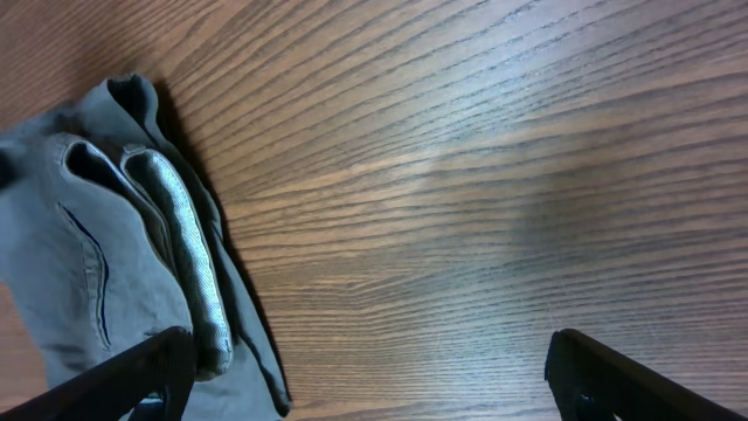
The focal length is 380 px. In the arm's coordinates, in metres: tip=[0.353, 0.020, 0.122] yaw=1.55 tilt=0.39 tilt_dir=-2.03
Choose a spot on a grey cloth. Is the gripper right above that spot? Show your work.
Grey cloth: pixel (118, 269)
Going straight down, the gripper lands at: (454, 212)
Gap right in the image ≈ -0.253 m
Gap up in the image ≈ -0.066 m
Image right, in the arm's axes = (cos(yaw), sin(yaw)) = (cos(1.55), sin(1.55)) = (0.021, 1.000)
Image up, in the arm's axes = (-sin(yaw), cos(yaw)) = (-1.000, 0.021)
Move = gap right · image right + gap up · image up = -0.253 · (0.021, 1.000) + (-0.066) · (-1.000, 0.021) = (0.061, -0.254) m
New position = tip + move = (0.353, 0.020) + (0.061, -0.254) = (0.414, -0.234) m
Distance to move = √(0.061² + (-0.254)²) = 0.261 m
Lined up (within 0.02 m)? 0.261 ≥ 0.02, so no
